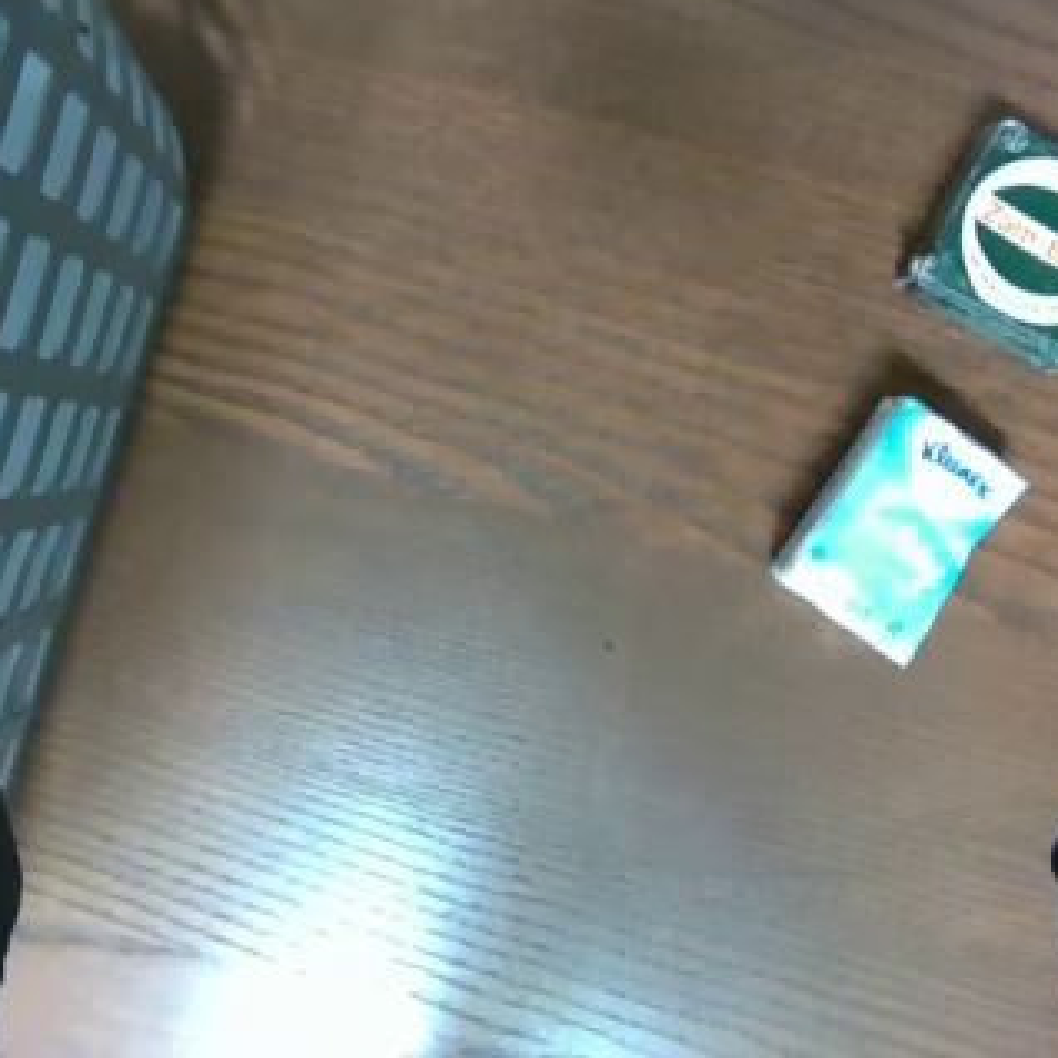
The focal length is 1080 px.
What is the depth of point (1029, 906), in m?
0.373
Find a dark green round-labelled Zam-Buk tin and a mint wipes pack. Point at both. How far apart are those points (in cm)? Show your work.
Dark green round-labelled Zam-Buk tin: at (1046, 224), depth ≈ 35.8 cm
Mint wipes pack: at (923, 490), depth ≈ 34.8 cm
Offset across the image ≈ 9.9 cm
Depth offset = 35.8 - 34.8 = 1.0 cm
Straight-line distance = sqrt(offset across the image^2 + depth offset^2) = sqrt(9.9^2 + 1.0^2) = 10.0 cm
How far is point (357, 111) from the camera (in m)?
0.388
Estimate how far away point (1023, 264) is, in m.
0.358
